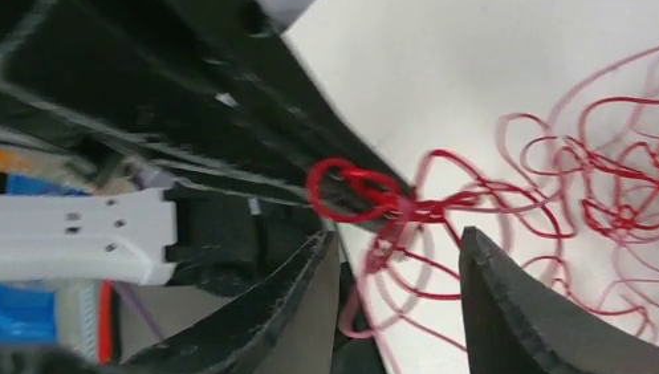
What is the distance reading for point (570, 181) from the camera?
380mm

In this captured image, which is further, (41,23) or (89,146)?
(89,146)

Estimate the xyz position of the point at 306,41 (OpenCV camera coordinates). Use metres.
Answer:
(-0.023, -0.159, 0.630)

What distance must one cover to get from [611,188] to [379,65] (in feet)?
0.842

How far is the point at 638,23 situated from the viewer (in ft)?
1.194

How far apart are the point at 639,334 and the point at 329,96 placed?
1.195 ft

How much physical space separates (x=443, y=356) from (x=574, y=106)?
20.9cm

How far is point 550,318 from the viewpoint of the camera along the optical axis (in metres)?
0.083

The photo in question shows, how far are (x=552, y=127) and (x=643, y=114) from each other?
0.064 meters

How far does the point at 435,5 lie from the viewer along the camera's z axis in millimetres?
503

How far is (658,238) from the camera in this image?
332 millimetres

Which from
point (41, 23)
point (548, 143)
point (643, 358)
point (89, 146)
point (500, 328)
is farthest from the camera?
point (548, 143)

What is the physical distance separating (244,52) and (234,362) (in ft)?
0.303

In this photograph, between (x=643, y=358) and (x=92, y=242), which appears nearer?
(x=643, y=358)

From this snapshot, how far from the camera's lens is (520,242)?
0.400 meters

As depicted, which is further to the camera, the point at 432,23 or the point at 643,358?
the point at 432,23

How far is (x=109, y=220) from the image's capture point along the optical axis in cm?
45.0

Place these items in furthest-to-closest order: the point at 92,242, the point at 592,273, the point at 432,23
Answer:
the point at 432,23 → the point at 92,242 → the point at 592,273

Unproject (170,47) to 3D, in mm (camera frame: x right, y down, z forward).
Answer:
(-36, -32, 137)

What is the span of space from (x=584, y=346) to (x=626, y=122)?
13.36 inches

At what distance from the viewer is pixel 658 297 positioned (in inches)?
12.83

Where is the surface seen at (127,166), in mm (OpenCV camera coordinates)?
(-64, -7, 194)

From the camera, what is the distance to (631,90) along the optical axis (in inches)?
14.17
